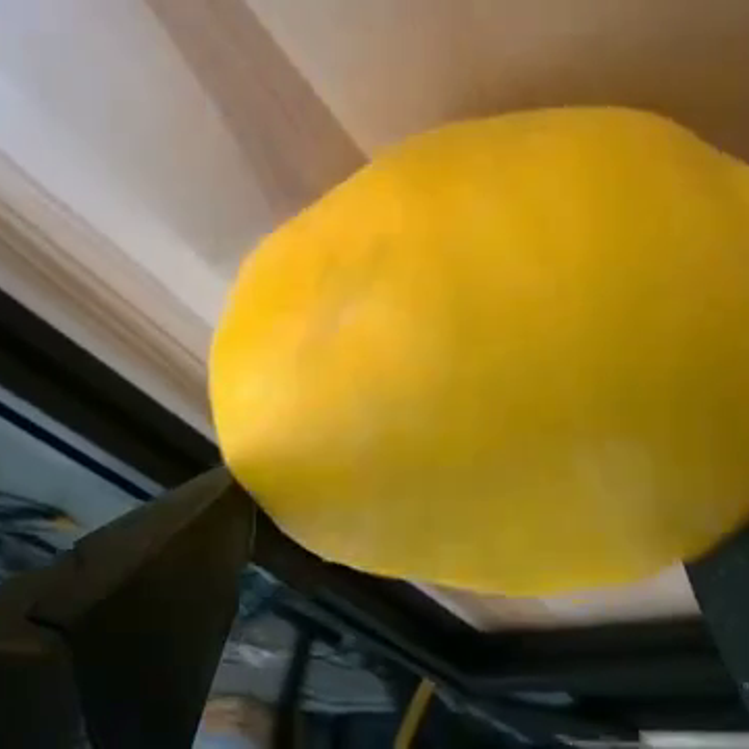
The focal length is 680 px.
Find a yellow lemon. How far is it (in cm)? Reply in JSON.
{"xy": [533, 342], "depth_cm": 6.8}
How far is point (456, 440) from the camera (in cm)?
7.3
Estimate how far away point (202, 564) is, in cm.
8.5
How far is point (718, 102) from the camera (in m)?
0.088
